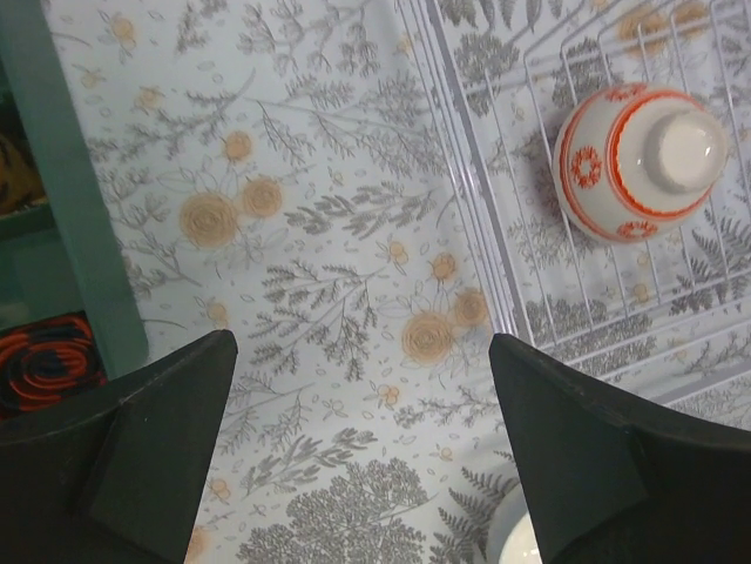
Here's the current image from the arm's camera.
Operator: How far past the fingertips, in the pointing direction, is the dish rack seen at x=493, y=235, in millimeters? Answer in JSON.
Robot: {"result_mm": 173}
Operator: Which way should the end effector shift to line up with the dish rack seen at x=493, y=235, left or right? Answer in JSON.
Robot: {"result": "right"}
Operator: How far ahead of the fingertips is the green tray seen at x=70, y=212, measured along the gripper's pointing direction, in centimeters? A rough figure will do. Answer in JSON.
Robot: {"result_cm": 11}
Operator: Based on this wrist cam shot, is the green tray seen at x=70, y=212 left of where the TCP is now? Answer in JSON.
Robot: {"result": true}
